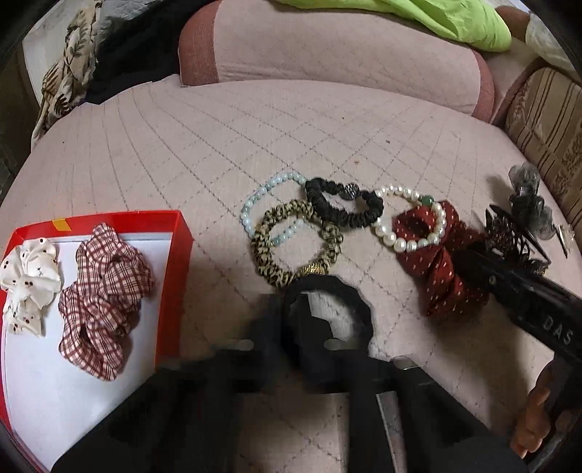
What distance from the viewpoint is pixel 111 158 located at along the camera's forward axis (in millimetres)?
198

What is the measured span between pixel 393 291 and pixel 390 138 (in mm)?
183

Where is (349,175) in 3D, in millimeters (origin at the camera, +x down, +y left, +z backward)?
(-58, -51, -181)

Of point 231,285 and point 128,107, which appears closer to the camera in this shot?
point 231,285

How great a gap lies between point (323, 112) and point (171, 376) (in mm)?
288

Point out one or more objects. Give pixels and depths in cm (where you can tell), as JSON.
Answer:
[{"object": "pink bolster", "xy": [327, 47]}, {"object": "striped cushion", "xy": [546, 131]}, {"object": "leopard hair tie", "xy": [265, 250]}, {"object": "dark red dotted scrunchie", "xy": [443, 276], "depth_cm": 11.5}, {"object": "red-rimmed white tray", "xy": [174, 262], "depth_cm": 11.1}, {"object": "thin black scrunchie", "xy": [346, 211]}]

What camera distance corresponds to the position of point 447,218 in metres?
0.141

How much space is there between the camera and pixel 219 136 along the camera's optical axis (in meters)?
0.208

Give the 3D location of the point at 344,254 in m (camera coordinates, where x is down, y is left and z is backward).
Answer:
(0.007, -0.035, -0.142)

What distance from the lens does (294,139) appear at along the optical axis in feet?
0.675

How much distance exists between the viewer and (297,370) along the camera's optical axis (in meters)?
0.104

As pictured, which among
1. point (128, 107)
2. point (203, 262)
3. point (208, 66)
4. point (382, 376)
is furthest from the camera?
point (208, 66)

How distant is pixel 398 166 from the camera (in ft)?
0.634

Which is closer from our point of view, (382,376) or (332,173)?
(382,376)

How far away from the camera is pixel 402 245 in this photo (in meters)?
0.140

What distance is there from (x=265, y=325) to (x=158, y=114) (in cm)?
33.5

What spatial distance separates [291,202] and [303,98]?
0.212m

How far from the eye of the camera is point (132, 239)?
0.136 metres
